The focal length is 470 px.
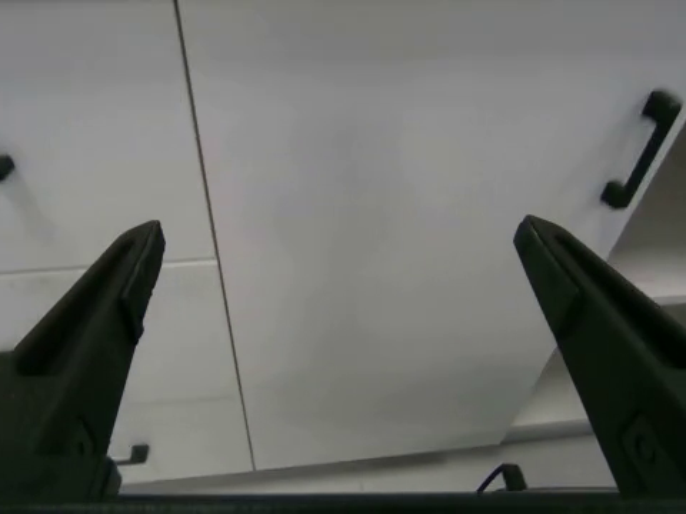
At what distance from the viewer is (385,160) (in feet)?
1.243

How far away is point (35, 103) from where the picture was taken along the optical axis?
1.003 feet

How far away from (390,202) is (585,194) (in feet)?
0.595

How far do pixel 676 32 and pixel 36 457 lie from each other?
0.447m

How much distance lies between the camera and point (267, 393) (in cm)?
56.0

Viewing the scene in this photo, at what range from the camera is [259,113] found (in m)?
0.335

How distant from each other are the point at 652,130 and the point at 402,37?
0.238 m

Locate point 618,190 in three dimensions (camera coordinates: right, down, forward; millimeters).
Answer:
(238, -58, 425)

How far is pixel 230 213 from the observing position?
386 mm

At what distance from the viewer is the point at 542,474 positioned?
2.659 ft

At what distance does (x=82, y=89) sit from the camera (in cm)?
30.4

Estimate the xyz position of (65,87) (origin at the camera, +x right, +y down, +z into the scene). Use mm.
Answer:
(-186, -113, 301)

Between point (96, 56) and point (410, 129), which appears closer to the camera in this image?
point (96, 56)

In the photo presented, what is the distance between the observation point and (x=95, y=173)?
344mm

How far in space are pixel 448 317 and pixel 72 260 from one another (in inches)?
14.85

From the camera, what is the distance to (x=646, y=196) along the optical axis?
761mm

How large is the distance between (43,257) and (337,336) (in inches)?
11.55

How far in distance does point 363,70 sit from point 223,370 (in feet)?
1.157

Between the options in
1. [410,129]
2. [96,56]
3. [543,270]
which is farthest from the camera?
[410,129]

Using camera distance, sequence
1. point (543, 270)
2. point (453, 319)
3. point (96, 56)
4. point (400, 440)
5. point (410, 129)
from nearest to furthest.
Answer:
point (543, 270) → point (96, 56) → point (410, 129) → point (453, 319) → point (400, 440)

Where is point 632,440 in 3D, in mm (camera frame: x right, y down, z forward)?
(51, 33, 87)

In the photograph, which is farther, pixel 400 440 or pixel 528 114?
pixel 400 440
